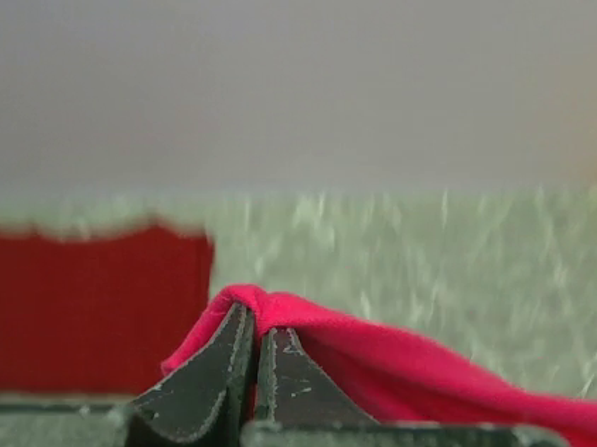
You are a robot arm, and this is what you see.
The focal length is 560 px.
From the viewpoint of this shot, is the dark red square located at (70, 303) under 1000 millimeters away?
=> yes
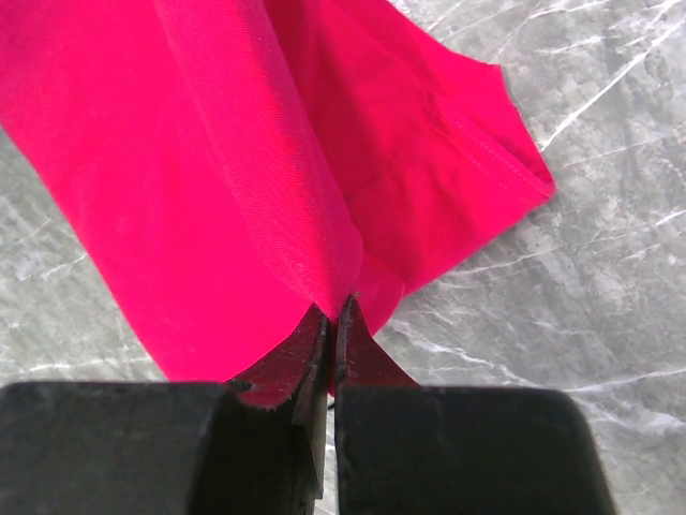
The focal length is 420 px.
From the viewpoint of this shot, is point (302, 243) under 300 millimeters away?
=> yes
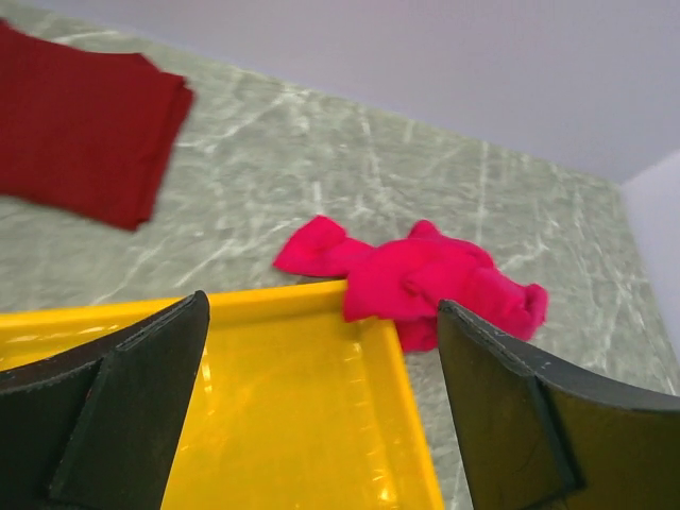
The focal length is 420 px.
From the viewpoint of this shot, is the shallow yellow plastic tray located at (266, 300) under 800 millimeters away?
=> yes
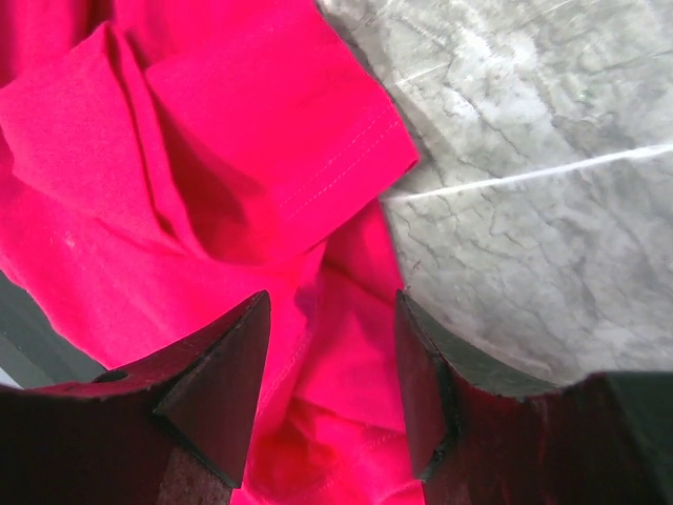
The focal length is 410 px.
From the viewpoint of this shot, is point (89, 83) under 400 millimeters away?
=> yes
